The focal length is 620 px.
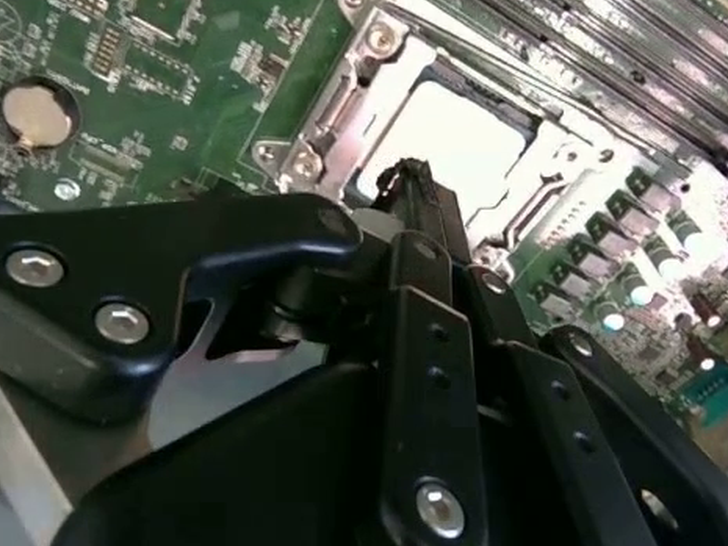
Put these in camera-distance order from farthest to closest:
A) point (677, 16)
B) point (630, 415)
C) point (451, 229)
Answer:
point (677, 16) > point (451, 229) > point (630, 415)

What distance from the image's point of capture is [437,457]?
72 mm

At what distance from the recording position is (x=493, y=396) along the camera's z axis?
10.1 centimetres

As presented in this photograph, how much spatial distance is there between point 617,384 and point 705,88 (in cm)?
11.9

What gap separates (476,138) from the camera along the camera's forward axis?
7.42 inches

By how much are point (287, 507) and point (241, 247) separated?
1.71 inches

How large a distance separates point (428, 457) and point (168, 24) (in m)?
0.16

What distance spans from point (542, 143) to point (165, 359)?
14.9 cm

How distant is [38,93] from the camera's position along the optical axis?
0.18m

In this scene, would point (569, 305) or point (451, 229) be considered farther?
point (569, 305)

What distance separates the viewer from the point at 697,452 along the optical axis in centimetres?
10.3

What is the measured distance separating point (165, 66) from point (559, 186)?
0.426ft

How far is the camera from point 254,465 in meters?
0.07

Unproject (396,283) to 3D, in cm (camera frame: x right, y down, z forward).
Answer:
(0.6, 0.2, 10.7)

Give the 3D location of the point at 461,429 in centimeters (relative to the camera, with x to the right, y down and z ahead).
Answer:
(1.2, 2.0, 7.8)

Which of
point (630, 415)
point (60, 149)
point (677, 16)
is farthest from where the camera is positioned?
point (60, 149)

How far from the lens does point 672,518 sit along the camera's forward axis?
9.6 centimetres

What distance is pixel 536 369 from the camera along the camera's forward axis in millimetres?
98

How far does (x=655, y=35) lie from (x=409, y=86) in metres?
0.07

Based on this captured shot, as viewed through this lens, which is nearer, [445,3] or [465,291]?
[465,291]

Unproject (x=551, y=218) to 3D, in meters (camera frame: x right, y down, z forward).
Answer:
(0.065, -0.019, 0.213)

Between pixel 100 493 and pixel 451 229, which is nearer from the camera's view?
pixel 100 493

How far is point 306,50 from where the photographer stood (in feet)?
0.59
